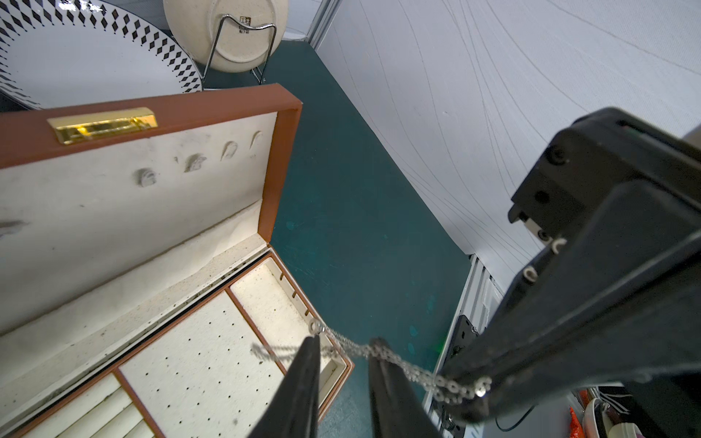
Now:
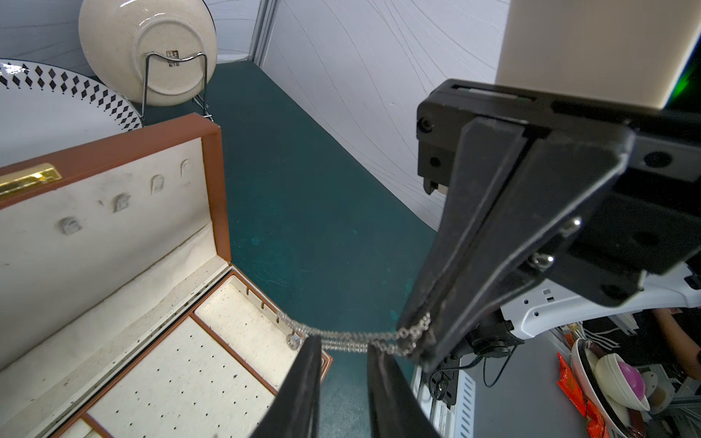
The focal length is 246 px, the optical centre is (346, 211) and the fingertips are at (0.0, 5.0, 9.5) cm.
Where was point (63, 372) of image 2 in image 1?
[102, 322]
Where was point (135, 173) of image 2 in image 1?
[213, 135]
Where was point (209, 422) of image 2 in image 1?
[230, 404]
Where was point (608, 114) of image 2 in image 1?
out of view
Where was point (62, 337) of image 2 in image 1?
[110, 288]
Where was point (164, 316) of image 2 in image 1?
[201, 285]
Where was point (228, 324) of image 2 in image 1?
[258, 306]
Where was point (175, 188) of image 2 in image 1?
[242, 159]
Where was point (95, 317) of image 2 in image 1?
[142, 274]
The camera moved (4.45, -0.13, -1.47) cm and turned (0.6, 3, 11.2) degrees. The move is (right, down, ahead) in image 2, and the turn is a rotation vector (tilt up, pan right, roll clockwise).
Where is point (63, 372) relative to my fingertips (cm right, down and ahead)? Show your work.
Match in image 1: (102, 322)
Lens distortion: small
Without the rotation = (102, 322) rotated by (-0.6, -3, -11.2) degrees = (102, 381)
Disparity in x = 102 - 63 = 39 px
Pixels from centre = 102 - 346 = -244 px
Depth = (focal length * move right - pixels from centre * move ahead) / disparity = (246 * 4.45 - (-244) * (-1.47)) / 39 = (1094.7 - 358.68) / 39 = 736.02 / 39 = 18.9 cm
Right of the camera ≈ -21.8 cm
Down from the camera ≈ 11.6 cm
From the fingertips = (right, down, depth) - fingertips = (-21.8, 11.6, 18.9) - (0.0, 5.0, 9.5) = (-21.8, 6.6, 9.4) cm
Is that point where the fingertips would close? no
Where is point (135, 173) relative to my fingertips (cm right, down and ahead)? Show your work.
Match in image 1: (213, 135)
Lens distortion: small
Without the rotation = (213, 135) rotated by (-0.6, -3, -11.2) degrees = (184, 165)
Disparity in x = 184 - 135 = 49 px
Pixels from centre = 184 - 346 = -162 px
Depth = (focal length * move right - pixels from centre * move ahead) / disparity = (246 * 4.45 - (-162) * (-1.47)) / 49 = (1094.7 - 238.14) / 49 = 856.56 / 49 = 17.5 cm
Right of the camera = (x - centre x) * depth / focal length = (135 - 346) * 17.5 / 246 = -15.0 cm
Down from the camera = (y - centre y) * depth / focal length = (173 - 211) * 17.5 / 246 = -2.7 cm
From the fingertips = (right, down, depth) - fingertips = (-15.0, -2.7, 17.5) - (0.0, 5.0, 9.5) = (-15.0, -7.7, 8.0) cm
Is that point where the fingertips would close? no
